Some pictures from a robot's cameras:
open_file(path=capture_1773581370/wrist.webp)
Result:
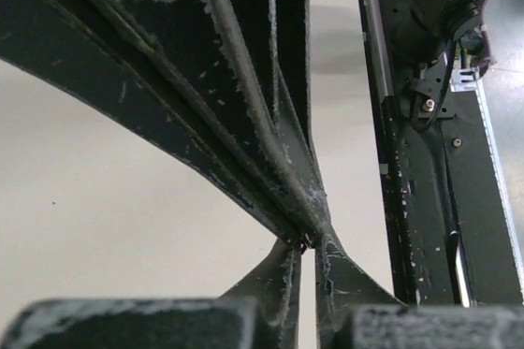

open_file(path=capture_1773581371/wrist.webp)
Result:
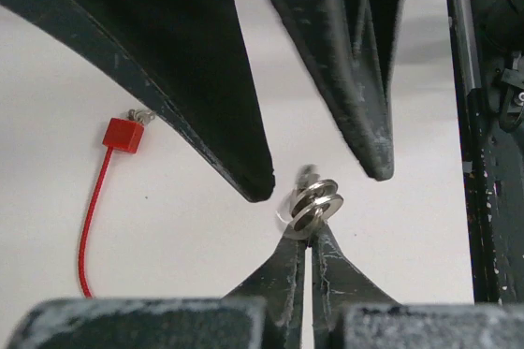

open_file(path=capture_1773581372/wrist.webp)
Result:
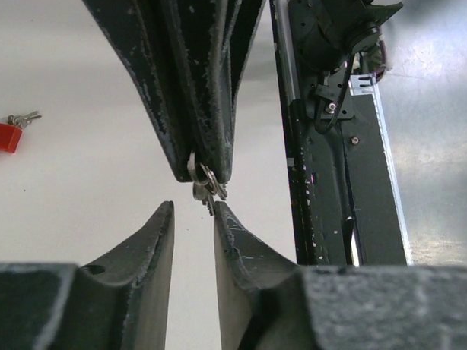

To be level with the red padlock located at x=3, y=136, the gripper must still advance 20.4 centimetres.
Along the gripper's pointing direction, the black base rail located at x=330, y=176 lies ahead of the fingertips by 18.6 centimetres.
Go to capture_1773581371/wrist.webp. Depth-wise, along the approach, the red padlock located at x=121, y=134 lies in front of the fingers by 22.7 centimetres.
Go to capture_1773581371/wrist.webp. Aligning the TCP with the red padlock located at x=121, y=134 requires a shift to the left.
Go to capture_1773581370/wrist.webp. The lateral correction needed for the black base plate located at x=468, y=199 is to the right.
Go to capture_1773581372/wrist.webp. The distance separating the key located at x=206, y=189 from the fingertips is 3.9 centimetres.
